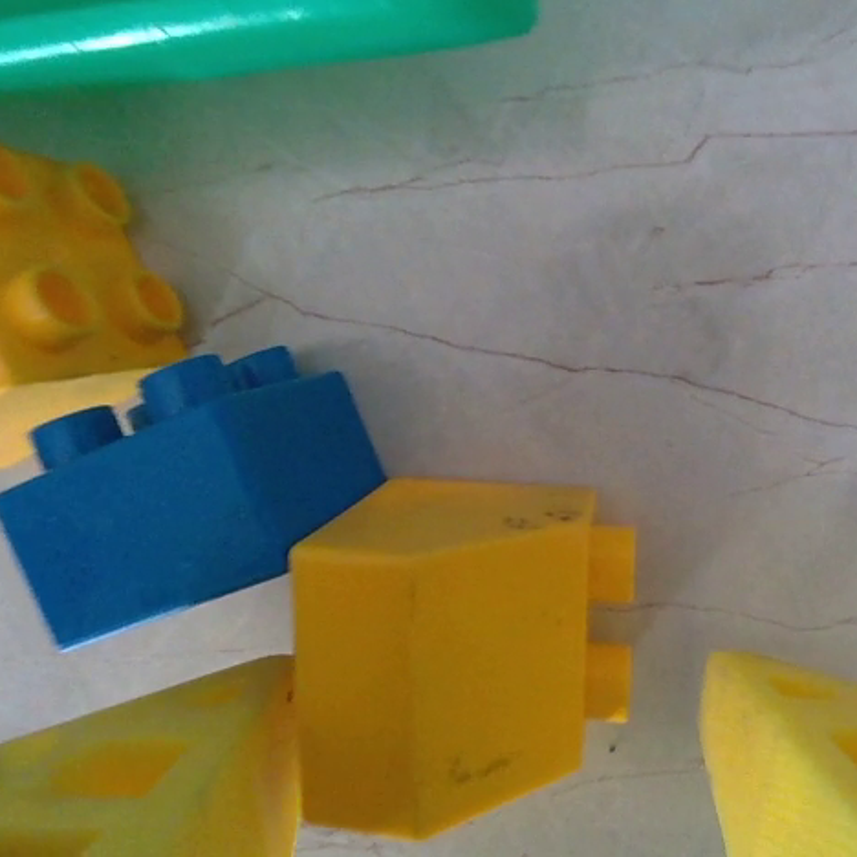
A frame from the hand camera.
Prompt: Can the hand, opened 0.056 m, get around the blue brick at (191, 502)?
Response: Yes.

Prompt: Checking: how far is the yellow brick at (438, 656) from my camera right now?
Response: About 0.071 m.

